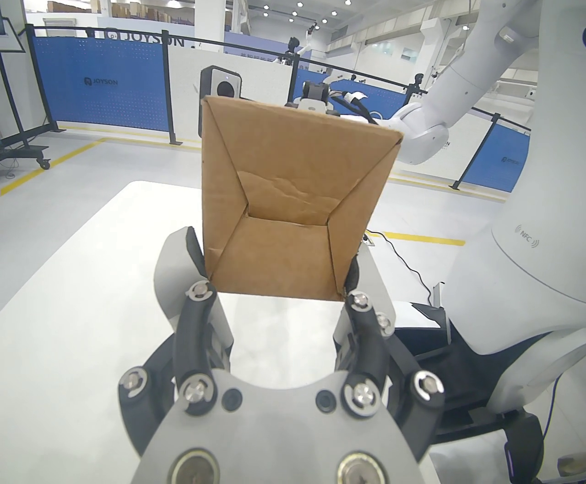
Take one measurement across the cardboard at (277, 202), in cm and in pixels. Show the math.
True size ≈ 7.7 cm
Endpoints: (202, 190), (369, 218)
Size in pixels = √((369 − 202)² + (218 − 190)²) = 169 px
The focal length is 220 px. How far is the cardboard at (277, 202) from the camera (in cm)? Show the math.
Depth = focal length × true size ÷ size in pixels = 220 × 7.7 ÷ 169 = 10.0 cm
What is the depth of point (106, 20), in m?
2.639
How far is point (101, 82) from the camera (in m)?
2.353
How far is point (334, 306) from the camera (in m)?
0.419
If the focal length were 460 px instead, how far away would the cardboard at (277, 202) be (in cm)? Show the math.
Depth = focal length × true size ÷ size in pixels = 460 × 7.7 ÷ 169 = 21.0 cm
